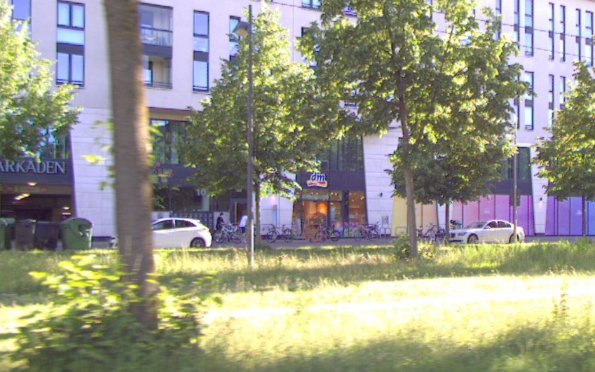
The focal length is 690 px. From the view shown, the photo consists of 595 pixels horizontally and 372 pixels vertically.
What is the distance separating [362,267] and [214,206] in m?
27.3

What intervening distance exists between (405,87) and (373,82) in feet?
3.17

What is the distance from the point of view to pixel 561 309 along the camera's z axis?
278 inches

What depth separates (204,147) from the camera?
95.9 feet

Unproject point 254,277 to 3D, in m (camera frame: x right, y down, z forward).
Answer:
(-0.86, 1.84, 14.61)

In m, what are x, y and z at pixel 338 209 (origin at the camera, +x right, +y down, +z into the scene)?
(2.89, 1.51, 47.08)

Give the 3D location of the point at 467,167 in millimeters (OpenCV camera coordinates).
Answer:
(8385, -877, 33193)

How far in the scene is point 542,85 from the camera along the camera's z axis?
180ft

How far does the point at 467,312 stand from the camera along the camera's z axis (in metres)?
8.37

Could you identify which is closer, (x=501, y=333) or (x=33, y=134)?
(x=501, y=333)

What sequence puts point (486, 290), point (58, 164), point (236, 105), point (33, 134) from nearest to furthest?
point (486, 290), point (33, 134), point (236, 105), point (58, 164)

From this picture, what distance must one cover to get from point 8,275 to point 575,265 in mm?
12942

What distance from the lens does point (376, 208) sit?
4786 cm

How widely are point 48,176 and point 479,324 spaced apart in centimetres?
3655

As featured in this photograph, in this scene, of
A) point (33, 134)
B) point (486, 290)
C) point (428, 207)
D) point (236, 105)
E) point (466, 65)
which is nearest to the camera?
point (486, 290)

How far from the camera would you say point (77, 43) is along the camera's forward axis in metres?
40.2

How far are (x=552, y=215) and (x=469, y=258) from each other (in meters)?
39.1

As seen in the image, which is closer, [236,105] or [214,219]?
[236,105]

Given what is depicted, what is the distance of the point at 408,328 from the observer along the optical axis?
682 cm

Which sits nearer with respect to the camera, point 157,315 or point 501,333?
point 157,315

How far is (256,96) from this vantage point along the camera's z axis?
99.0 ft

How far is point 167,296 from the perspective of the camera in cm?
559

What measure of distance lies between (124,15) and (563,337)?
4.40m
